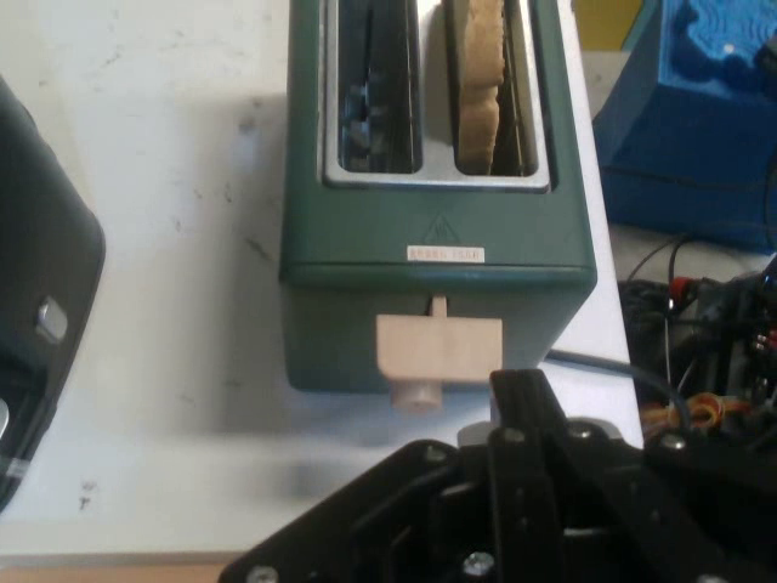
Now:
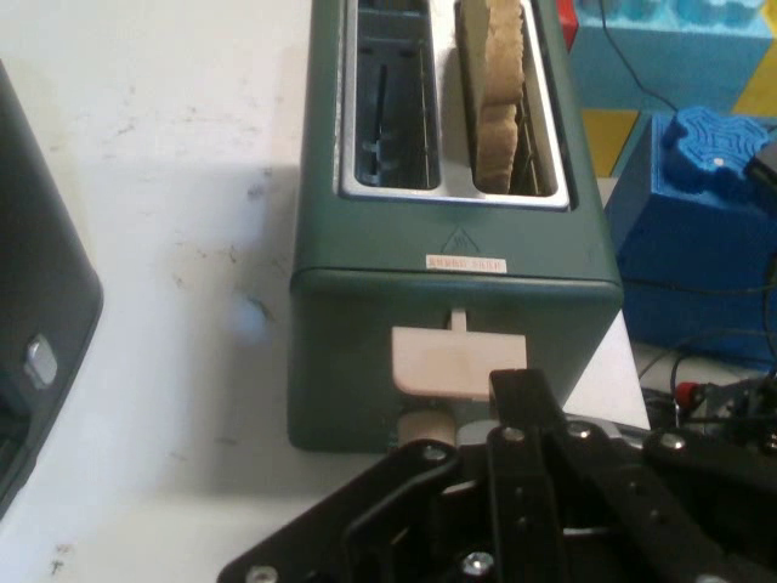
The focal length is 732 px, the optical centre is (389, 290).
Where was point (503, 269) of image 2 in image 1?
[481, 258]
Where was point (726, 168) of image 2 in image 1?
[736, 55]
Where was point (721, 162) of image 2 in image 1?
[732, 49]
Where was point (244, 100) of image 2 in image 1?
[231, 20]
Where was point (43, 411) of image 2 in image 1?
[58, 362]
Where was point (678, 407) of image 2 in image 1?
[671, 303]
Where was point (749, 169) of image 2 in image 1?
[760, 58]
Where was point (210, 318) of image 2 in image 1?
[209, 262]
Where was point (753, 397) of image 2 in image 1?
[743, 299]
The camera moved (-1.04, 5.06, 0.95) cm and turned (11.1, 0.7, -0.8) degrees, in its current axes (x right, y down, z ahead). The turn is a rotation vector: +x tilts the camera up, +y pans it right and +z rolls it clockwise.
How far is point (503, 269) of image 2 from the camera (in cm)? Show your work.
Same point in image 1: (481, 258)
Lens distortion: small
Without the rotation = (481, 258) rotated by (-11.1, -0.7, 0.8) degrees = (472, 402)
Shift in y = 402 - 269 = 133 px
Pixels from centre = 402 - 290 = 112 px
Depth = (focal length * move down - pixels from centre * move ahead) / shift = (732 * 5.06 - 112 * 0.95) / 133 = (3703.92 - 106.4) / 133 = 3597.52 / 133 = 27.0 cm
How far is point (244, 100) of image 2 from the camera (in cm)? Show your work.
Same point in image 1: (231, 20)
Lens distortion: small
Without the rotation = (231, 20) rotated by (-11.1, -0.7, 0.8) degrees = (232, 170)
Shift in y = 170 - 100 = 70 px
Pixels from centre = 170 - 290 = -120 px
Depth = (focal length * move down - pixels from centre * move ahead) / shift = (732 * 5.06 - (-120) * 0.95) / 70 = (3703.92 - (-114)) / 70 = 3817.92 / 70 = 54.5 cm
